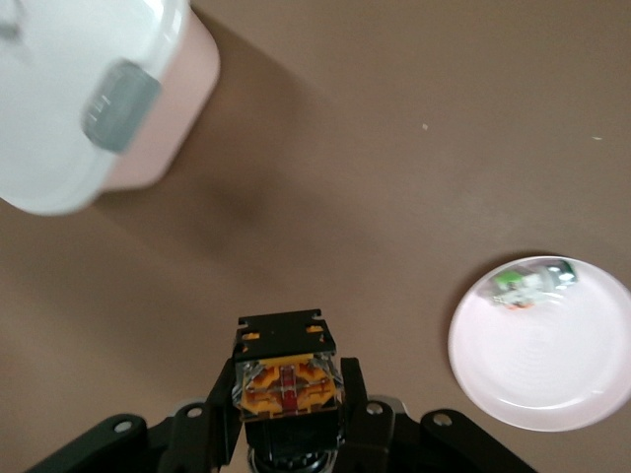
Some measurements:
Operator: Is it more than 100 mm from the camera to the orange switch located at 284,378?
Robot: yes
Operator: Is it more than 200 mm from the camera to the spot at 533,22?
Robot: yes
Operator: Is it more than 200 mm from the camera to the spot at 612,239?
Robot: yes
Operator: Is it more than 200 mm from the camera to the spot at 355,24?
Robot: yes
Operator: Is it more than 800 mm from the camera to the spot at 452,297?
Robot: no
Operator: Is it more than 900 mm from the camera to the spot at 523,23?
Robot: no
